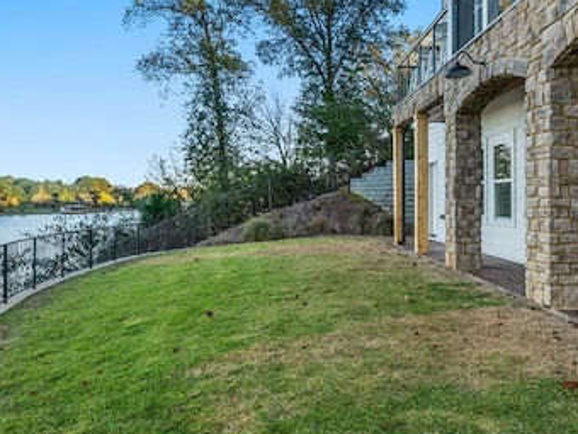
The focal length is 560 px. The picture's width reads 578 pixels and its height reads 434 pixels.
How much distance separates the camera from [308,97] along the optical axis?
2162 centimetres

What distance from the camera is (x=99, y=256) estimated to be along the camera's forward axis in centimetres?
1393

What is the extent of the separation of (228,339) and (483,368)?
7.57 ft

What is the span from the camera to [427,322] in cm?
544

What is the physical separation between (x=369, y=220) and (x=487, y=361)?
12.6 meters

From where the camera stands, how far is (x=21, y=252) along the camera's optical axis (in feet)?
30.6

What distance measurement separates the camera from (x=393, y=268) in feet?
29.4

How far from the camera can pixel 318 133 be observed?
66.5 feet

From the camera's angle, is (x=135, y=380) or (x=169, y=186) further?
(x=169, y=186)

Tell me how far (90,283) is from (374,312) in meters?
6.09

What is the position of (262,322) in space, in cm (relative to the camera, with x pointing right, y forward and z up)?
(-27, 574, -109)

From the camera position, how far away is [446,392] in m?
3.63

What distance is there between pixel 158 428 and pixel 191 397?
0.47m

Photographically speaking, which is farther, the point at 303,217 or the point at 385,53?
the point at 385,53

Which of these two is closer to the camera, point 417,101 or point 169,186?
point 417,101

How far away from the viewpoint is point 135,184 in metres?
20.7

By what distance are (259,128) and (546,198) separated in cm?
1679

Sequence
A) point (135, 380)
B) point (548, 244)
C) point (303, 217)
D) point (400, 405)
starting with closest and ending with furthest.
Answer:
point (400, 405), point (135, 380), point (548, 244), point (303, 217)

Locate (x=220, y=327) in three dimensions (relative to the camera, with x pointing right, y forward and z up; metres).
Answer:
(-0.70, 5.68, -1.13)

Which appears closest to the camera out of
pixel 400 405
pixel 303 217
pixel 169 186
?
pixel 400 405

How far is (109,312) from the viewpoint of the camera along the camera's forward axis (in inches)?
281

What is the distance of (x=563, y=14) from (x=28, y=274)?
29.5ft

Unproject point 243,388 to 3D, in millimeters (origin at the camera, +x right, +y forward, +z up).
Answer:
(-314, 3925, -1211)
